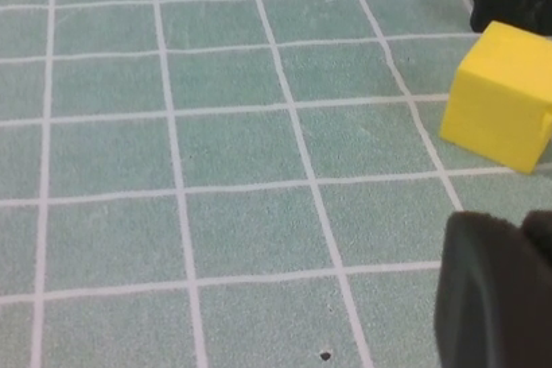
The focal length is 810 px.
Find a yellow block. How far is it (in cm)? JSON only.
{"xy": [513, 93], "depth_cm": 29.5}
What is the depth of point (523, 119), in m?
0.299
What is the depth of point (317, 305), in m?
0.270
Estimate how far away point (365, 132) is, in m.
0.331
